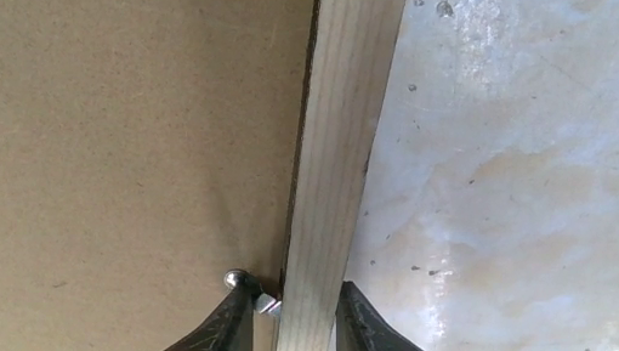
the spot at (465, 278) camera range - 6.1 inches
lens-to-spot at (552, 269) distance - 6.0 inches
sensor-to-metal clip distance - 6.0 inches
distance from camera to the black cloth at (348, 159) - Not visible
